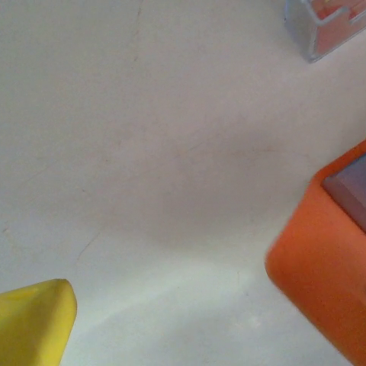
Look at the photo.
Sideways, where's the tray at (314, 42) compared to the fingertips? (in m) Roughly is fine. Close to 0.04 meters to the right.
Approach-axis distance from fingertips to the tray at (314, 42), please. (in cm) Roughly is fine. 7 centimeters forward.
